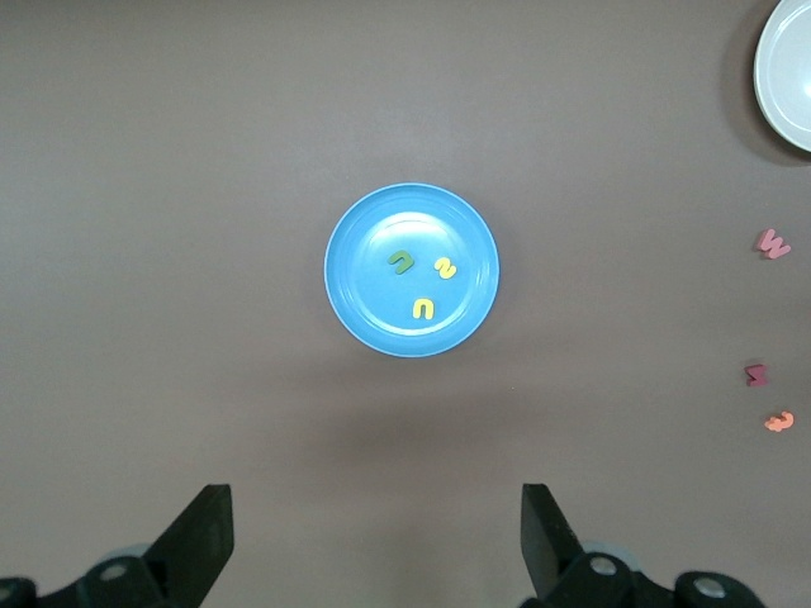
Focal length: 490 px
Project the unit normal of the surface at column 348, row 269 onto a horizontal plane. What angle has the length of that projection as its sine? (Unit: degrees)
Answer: 21
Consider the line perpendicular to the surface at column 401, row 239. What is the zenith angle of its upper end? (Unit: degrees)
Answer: 1
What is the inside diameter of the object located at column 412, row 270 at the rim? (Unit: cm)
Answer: 18.4
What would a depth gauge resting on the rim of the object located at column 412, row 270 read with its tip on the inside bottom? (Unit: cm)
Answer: 1.7
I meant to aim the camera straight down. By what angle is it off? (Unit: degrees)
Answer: 7
